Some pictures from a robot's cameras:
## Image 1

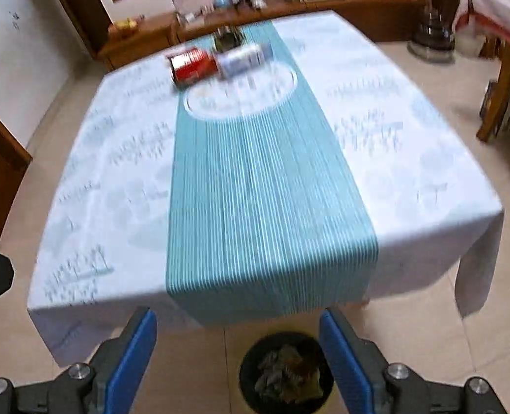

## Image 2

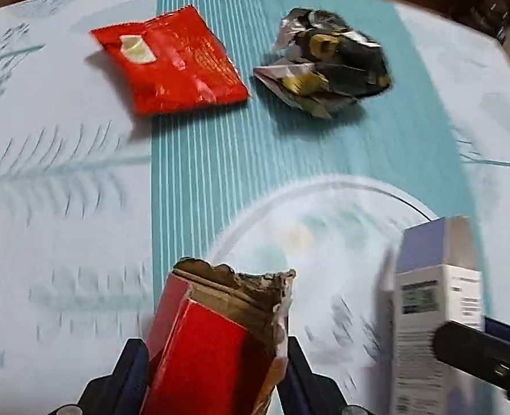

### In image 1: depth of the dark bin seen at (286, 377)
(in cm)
67.9 cm

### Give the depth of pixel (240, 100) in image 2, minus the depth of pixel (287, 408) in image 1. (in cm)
-41.2 cm

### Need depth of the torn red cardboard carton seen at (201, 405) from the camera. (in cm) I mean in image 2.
8.5 cm

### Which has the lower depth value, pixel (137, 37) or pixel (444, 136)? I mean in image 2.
pixel (137, 37)

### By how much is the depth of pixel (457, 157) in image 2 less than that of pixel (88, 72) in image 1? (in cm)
249.2 cm

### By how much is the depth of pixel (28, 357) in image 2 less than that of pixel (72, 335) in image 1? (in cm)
23.6 cm

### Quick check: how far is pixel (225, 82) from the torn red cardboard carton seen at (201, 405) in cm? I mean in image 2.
18.0 cm

